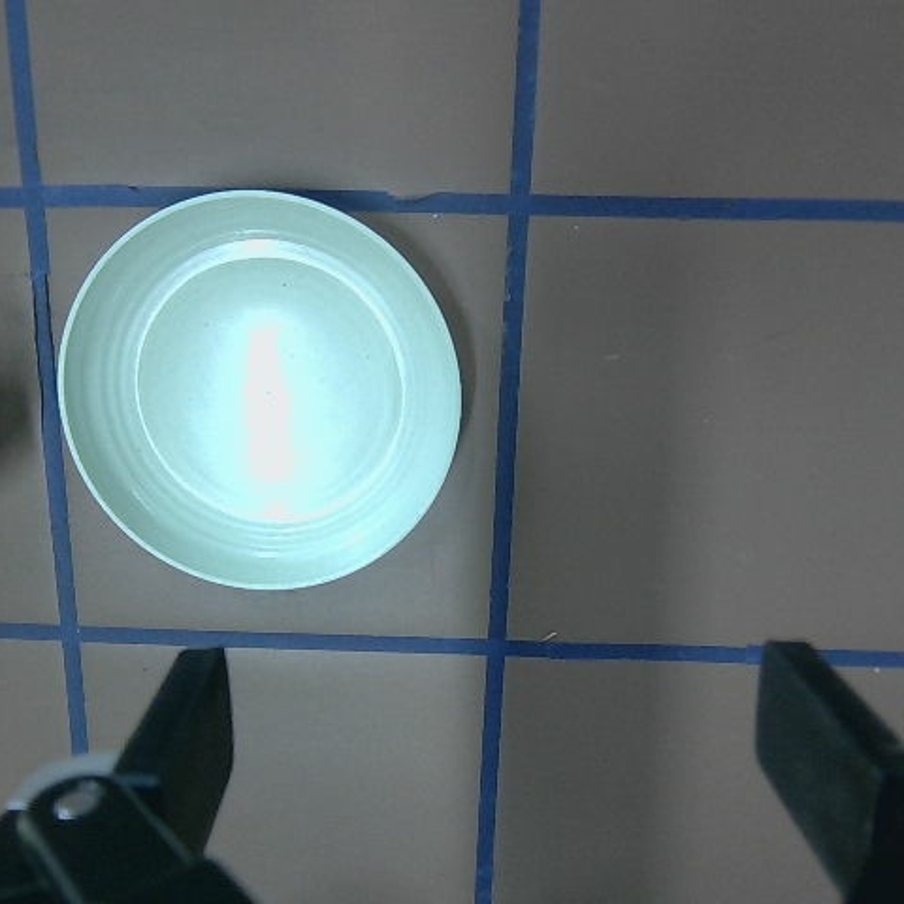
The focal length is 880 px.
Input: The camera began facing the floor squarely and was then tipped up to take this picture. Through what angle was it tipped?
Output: Approximately 16°.
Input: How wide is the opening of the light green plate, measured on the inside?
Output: Approximately 0.183 meters.
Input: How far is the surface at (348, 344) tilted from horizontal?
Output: Approximately 2°.
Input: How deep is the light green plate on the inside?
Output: Approximately 0.018 meters.
